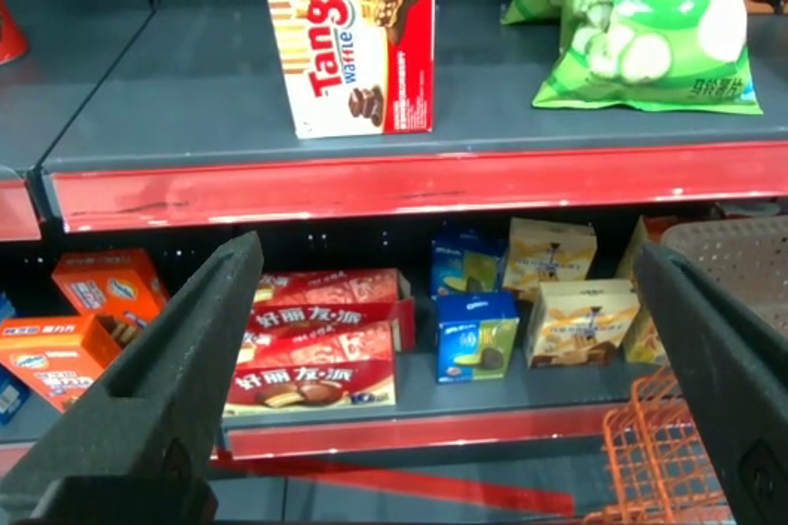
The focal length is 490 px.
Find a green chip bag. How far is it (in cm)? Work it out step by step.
Location: (659, 60)
Edges: (561, 57), (747, 57)
Size in pixels = 747 − 561 = 186 px
Real size ≈ 12.7 cm
Distance from the camera = focal length × real size ÷ size in pixels = 490 × 12.7 ÷ 186 = 33.5 cm
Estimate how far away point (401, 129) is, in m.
0.32
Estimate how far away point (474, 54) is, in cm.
40.3
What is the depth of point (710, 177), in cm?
33.2
